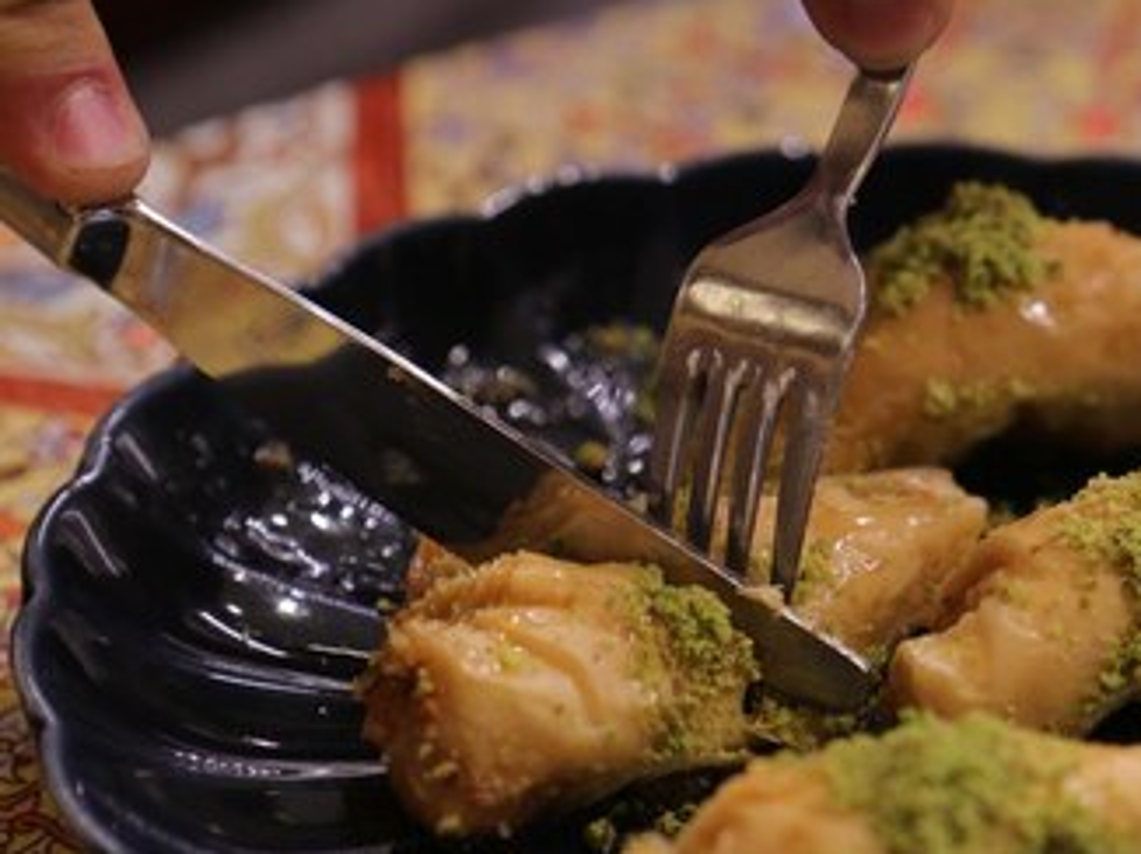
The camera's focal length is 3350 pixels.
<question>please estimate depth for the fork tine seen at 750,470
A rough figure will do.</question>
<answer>440 millimetres</answer>
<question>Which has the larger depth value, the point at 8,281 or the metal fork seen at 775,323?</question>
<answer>The point at 8,281</answer>
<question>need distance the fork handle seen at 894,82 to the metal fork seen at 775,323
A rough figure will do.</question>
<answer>35 millimetres</answer>
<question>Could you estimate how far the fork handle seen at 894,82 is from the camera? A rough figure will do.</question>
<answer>438 millimetres</answer>
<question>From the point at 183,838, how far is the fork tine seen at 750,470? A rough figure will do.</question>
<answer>92 millimetres</answer>
